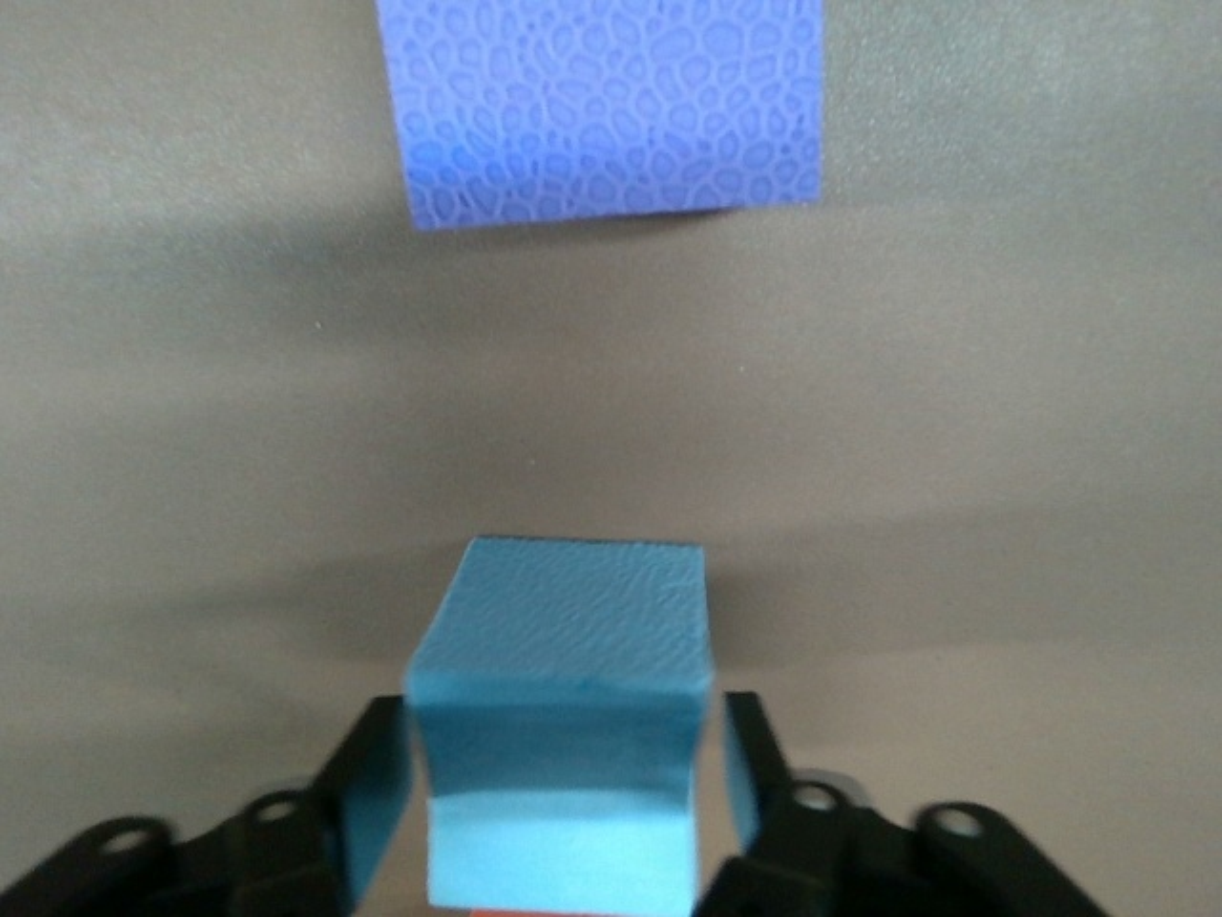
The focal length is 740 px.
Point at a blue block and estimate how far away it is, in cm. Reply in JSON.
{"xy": [556, 738], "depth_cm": 13.7}
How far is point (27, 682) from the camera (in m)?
0.212
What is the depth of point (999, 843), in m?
0.099
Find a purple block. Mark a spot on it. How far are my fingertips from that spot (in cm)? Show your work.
Where the fingertips would meet: at (567, 730), depth ~ 16.4 cm
Purple block: at (602, 106), depth ~ 9.6 cm
Ahead = object depth - fingertip depth = 9.6 - 16.4 = -6.8 cm
Right of the fingertips ~ 0.9 cm
Down from the fingertips ~ -10.6 cm
Distance = sqrt(ahead**2 + right**2 + down**2) = sqrt((-6.8)**2 + 0.9**2 + (-10.6)**2) = 12.6 cm
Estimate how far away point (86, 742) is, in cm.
21.9
